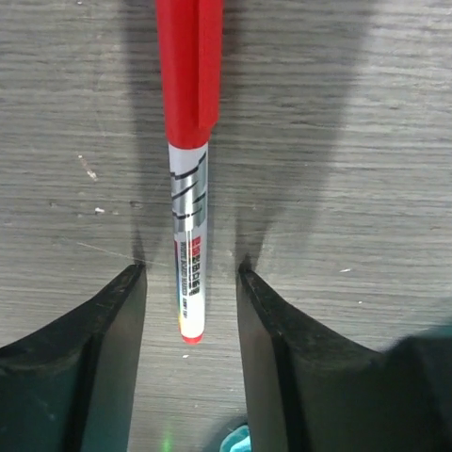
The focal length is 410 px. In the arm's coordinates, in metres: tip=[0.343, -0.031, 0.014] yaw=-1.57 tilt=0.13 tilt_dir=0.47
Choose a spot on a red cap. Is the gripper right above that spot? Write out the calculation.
Red cap: at (187, 18)
Spot straight below the gripper: (188, 277)
Gap right in the image ≈ 0.002 m
Gap up in the image ≈ 0.092 m
Image right, in the arm's axes = (cos(yaw), sin(yaw)) = (cos(-1.57), sin(-1.57)) = (0.001, -1.000)
Image up, in the arm's axes = (-sin(yaw), cos(yaw)) = (1.000, 0.001)
Move = gap right × image right + gap up × image up = 0.002 × (0.001, -1.000) + 0.092 × (1.000, 0.001) = (0.092, -0.002) m
New position = tip + move = (0.343, -0.031) + (0.092, -0.002) = (0.435, -0.033) m
Length of the move = √(0.092² + (-0.002)²) = 0.092 m
Lined up (within 0.02 m)? 0.092 ≥ 0.02, so no
